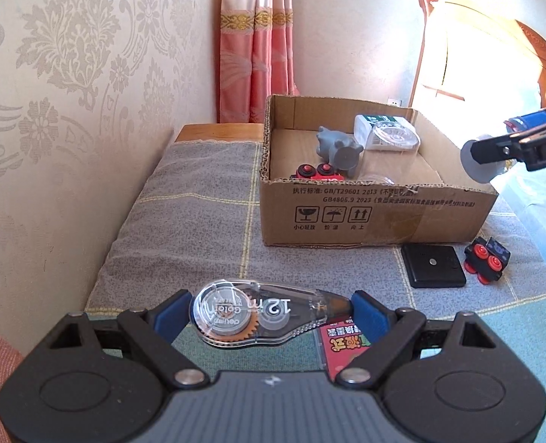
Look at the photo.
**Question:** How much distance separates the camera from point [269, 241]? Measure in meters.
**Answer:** 0.265 meters

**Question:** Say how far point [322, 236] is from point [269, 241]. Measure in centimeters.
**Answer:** 5.0 centimeters

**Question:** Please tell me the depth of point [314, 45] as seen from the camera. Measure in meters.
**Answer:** 1.176 meters

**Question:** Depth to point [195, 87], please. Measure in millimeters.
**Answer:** 587 millimeters

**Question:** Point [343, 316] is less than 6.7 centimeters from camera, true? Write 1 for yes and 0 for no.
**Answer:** 0

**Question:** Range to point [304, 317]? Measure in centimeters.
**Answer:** 13.5 centimeters

